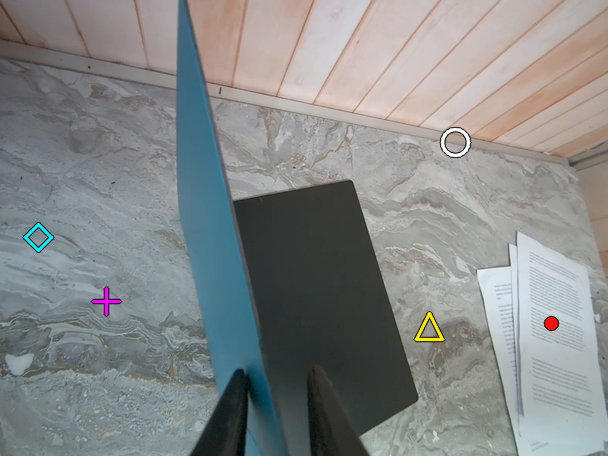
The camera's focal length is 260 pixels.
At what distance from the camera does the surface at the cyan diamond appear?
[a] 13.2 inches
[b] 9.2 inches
[b] 9.2 inches
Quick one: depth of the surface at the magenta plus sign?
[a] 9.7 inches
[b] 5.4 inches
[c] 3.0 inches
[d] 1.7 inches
[a] 9.7 inches
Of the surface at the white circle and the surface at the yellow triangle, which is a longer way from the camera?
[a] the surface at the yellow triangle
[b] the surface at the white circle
[b] the surface at the white circle
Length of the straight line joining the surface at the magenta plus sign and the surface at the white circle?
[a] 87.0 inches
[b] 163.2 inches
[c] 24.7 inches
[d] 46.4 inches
[c] 24.7 inches
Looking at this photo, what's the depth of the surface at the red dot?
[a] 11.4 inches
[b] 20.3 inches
[b] 20.3 inches
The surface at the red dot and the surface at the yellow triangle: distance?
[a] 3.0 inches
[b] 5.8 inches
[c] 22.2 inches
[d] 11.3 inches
[d] 11.3 inches
